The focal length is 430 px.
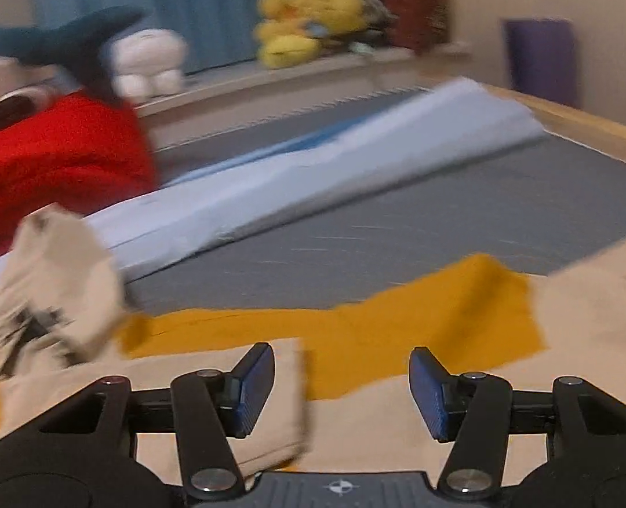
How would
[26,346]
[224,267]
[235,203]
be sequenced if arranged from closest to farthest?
[26,346]
[224,267]
[235,203]

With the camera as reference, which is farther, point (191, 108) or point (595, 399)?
point (191, 108)

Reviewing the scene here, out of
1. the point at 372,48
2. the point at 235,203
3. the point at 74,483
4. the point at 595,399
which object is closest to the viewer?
the point at 74,483

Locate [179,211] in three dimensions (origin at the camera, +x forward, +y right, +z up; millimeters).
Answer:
(687, -219, 69)

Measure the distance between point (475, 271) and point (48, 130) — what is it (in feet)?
2.436

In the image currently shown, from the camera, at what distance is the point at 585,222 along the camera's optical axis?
1.637 ft

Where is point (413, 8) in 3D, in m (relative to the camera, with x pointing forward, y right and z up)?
(1.164, 0.301, 0.764)

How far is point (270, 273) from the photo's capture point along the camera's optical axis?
0.544m

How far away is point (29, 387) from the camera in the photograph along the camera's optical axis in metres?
0.364

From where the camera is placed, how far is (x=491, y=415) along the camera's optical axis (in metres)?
0.074

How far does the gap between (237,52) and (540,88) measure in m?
1.258

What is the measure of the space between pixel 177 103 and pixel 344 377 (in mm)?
1048

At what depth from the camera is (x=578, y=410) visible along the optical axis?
71 millimetres

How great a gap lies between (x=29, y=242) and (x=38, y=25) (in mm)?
1537

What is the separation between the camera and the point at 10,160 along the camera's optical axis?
1.951ft

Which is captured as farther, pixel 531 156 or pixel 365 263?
pixel 531 156

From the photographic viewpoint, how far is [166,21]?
1.590 metres

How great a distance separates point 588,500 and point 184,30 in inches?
77.31

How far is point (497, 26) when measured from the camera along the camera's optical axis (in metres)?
1.156

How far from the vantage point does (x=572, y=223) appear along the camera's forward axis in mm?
503

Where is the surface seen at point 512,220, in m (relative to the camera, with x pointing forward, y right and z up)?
(0.540, 0.269, 0.045)

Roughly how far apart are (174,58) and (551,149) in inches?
41.63

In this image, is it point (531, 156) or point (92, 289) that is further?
point (531, 156)
